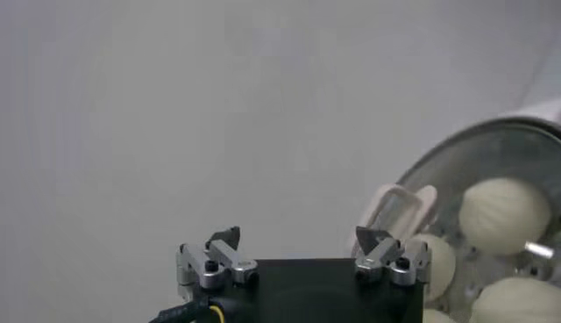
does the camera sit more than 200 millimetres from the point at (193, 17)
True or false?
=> True.
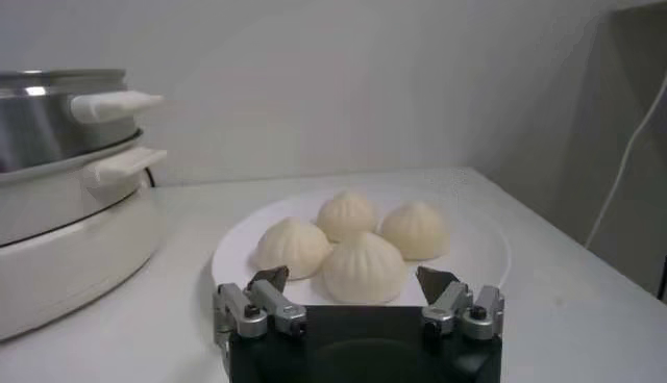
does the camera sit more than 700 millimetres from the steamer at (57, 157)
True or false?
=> False.
